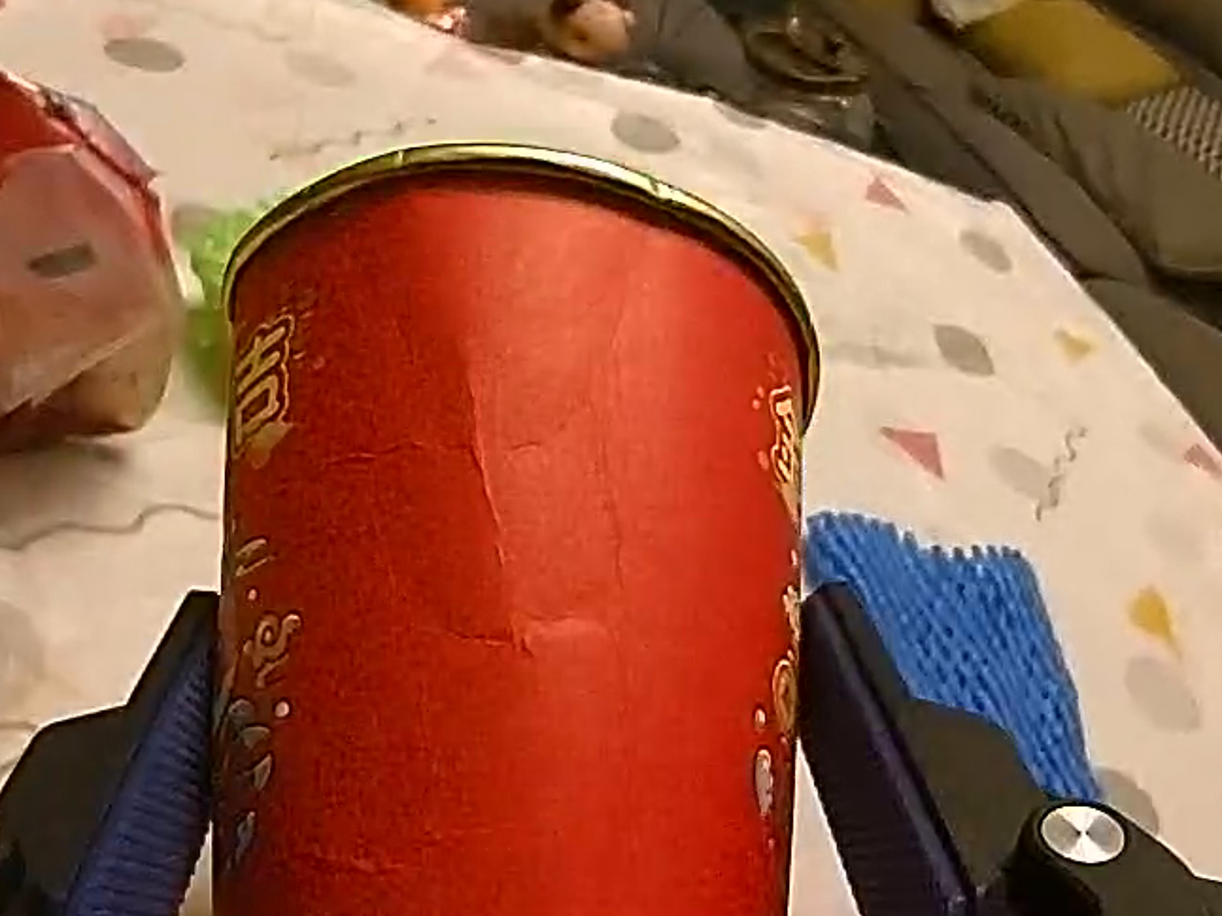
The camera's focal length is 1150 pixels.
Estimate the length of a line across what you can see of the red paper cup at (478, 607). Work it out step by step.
Actual size ≈ 5.5 cm
Edges: (219, 599), (798, 619)
Size in pixels = √((798 − 219)² + (619 − 599)²) = 579 px
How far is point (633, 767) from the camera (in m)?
0.088
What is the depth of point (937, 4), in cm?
254.7
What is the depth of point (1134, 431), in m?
0.447
